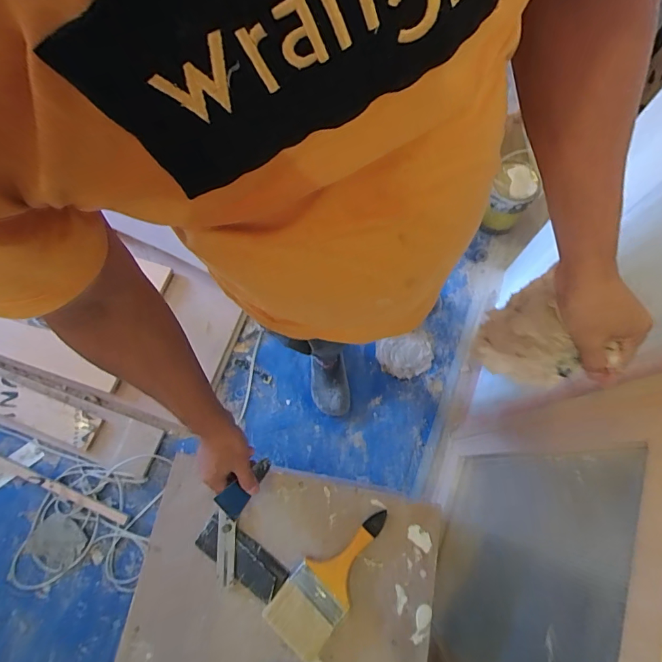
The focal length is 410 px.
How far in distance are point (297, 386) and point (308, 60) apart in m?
1.23

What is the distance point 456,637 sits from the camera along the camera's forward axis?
97.3 centimetres

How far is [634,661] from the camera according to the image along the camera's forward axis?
37.5cm

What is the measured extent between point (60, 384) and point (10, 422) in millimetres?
191

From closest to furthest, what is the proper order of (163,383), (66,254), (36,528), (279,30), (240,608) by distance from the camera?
1. (279,30)
2. (66,254)
3. (163,383)
4. (240,608)
5. (36,528)

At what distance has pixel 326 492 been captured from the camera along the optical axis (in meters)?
0.68

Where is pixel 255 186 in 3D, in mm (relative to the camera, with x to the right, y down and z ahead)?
(-40, -76, 216)

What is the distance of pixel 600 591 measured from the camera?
48.3 cm

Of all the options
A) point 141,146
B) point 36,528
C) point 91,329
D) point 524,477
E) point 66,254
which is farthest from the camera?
point 36,528

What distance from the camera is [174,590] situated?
0.63 meters

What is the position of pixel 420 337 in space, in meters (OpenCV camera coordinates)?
(0.297, 0.023, 1.363)

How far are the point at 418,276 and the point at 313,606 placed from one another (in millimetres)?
542

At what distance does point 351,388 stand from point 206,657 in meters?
0.84

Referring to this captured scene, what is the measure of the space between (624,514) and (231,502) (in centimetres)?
50.9

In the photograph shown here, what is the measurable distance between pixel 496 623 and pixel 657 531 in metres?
0.76

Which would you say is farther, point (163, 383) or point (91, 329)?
point (163, 383)

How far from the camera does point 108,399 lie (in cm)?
137.6

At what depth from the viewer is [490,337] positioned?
1.647 feet

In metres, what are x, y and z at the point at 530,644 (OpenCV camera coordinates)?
(0.283, 0.443, 0.581)

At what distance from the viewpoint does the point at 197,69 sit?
0.16 metres

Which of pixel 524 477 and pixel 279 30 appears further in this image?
pixel 524 477

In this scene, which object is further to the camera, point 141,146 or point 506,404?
point 506,404

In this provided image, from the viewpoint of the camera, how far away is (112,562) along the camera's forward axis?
4.110 feet
